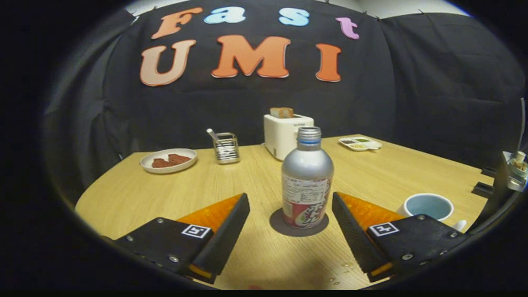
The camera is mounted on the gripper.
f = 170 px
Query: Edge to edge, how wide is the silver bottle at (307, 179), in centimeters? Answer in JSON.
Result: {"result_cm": 6.1}
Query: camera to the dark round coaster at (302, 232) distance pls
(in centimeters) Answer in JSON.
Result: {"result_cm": 22.0}
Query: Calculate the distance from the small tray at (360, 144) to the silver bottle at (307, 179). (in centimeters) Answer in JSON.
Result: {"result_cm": 51.2}
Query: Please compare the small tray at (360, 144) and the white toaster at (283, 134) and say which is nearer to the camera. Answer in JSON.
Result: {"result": "white toaster"}
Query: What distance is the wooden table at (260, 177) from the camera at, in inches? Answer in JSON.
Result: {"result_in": 16.4}
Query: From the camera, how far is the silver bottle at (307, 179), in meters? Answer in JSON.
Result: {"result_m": 0.190}
